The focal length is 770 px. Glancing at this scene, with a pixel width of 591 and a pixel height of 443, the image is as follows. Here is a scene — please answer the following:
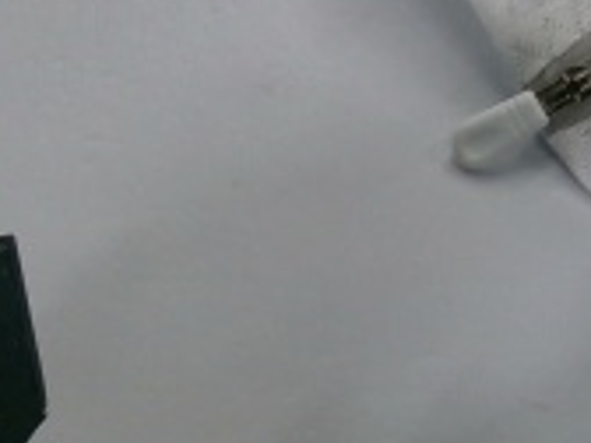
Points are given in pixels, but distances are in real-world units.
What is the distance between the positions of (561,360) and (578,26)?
7.8 centimetres

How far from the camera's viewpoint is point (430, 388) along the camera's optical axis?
0.446 ft

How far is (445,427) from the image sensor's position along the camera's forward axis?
0.132 meters

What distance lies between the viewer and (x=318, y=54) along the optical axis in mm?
178

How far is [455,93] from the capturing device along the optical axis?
16.7 centimetres

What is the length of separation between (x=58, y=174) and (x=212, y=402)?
0.207 feet

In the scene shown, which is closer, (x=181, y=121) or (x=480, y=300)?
(x=480, y=300)

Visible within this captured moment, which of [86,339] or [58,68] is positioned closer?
[86,339]

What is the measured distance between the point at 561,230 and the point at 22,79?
12.6cm

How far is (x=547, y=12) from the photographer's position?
6.82 inches

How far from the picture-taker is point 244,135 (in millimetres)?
168

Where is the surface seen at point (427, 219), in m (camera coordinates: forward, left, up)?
(0.152, -0.027, 0.000)

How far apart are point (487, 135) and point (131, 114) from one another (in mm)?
78

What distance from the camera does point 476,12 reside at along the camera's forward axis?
178 millimetres

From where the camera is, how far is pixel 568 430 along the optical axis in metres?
0.129

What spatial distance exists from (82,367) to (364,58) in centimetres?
9.0

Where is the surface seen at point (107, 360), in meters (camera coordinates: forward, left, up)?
(0.147, 0.035, -0.027)

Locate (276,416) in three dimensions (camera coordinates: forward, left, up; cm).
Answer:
(13.7, 0.3, -3.6)

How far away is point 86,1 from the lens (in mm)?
196

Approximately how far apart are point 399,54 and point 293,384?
3.14 inches
